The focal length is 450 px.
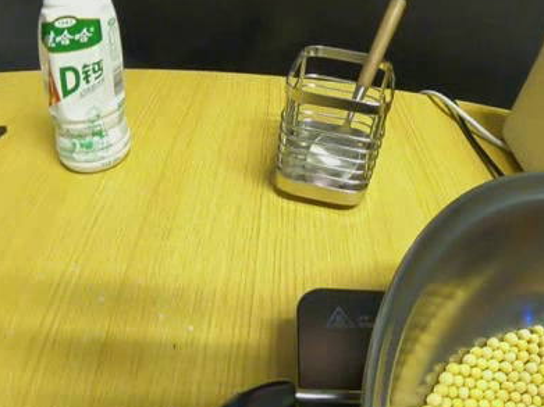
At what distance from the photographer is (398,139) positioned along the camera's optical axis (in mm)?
430

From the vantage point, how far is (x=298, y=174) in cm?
33.4

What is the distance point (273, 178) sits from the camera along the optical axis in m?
0.369

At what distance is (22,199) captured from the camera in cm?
32.8

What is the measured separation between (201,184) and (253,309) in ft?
0.453

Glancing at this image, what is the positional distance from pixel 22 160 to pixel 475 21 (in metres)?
0.598

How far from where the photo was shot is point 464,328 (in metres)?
0.186

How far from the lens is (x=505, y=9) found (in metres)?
0.516

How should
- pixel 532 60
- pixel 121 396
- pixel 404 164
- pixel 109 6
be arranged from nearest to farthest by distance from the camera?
pixel 121 396 → pixel 109 6 → pixel 404 164 → pixel 532 60

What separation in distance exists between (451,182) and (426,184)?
2.6 centimetres

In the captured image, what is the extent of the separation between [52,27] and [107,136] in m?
0.115

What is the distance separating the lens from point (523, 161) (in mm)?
389

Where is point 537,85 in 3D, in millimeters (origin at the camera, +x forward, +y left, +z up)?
(375, -262, 141)

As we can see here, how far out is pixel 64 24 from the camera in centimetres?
26.5

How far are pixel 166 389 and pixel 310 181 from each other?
19.5 cm

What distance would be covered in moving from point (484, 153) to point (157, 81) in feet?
1.242

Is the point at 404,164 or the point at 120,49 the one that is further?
the point at 404,164

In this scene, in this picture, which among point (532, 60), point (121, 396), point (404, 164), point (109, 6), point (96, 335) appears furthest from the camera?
point (532, 60)

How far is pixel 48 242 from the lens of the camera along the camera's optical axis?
29.4 cm

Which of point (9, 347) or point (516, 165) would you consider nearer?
point (9, 347)

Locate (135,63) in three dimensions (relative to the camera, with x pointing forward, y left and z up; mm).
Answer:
(591, 197, 230)

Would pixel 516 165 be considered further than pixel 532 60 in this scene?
No

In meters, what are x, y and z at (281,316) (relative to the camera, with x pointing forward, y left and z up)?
(0.259, -0.005, -0.077)
